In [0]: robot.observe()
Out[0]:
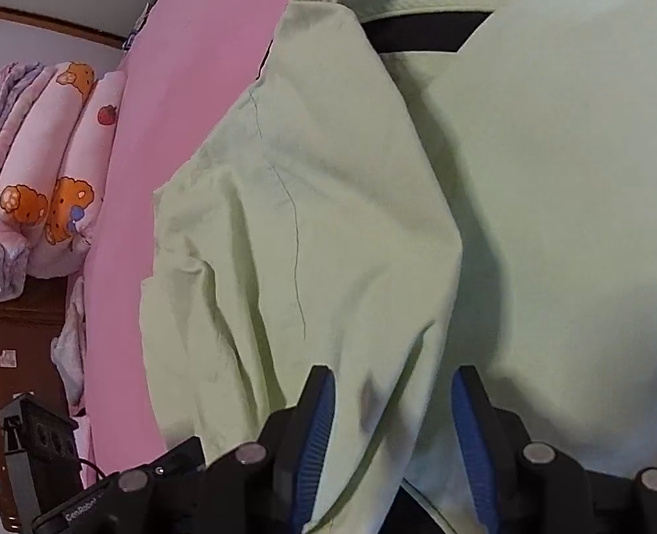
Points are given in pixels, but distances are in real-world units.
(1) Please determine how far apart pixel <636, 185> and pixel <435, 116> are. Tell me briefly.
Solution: Straight line: 3.6 inches.
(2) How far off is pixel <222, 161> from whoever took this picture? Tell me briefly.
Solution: That's 10.7 inches.
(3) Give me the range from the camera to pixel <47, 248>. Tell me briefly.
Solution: Estimated at 41.2 inches.
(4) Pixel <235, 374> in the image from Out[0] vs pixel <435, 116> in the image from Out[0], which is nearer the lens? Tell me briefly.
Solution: pixel <435, 116> in the image from Out[0]
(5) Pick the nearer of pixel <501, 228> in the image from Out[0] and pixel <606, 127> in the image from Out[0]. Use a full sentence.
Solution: Pixel <606, 127> in the image from Out[0] is nearer the lens.
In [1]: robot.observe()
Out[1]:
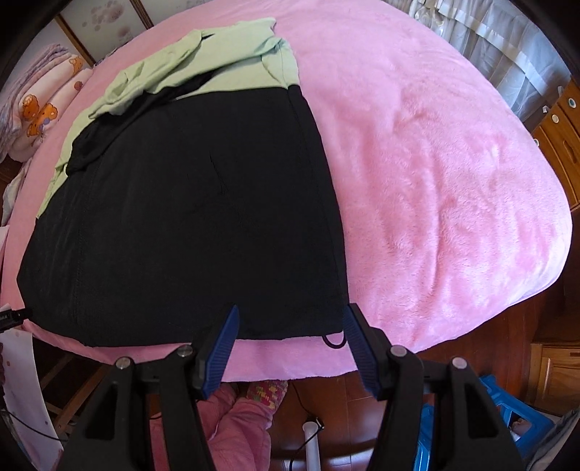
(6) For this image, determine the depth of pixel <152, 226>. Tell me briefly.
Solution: About 6.0 inches from the camera.
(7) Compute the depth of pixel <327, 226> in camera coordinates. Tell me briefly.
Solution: 5.5 inches, roughly.
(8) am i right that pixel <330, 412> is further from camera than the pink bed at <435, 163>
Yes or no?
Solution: yes
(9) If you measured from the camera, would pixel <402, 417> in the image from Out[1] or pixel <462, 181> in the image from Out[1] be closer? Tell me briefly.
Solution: Looks like pixel <402, 417> in the image from Out[1].
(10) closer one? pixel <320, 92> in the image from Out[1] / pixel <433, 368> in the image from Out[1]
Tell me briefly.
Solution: Pixel <433, 368> in the image from Out[1], I think.
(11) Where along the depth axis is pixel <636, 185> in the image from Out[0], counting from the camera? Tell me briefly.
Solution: It's roughly 4.0 inches from the lens.
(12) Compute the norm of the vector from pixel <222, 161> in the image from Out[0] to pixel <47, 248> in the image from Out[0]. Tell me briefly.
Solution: Looks like 44.3 inches.
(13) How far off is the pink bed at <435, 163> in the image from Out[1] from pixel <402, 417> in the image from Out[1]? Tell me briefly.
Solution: Roughly 6.9 inches in a straight line.
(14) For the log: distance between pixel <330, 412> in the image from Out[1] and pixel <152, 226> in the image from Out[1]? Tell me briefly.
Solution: It comes to 26.5 inches.
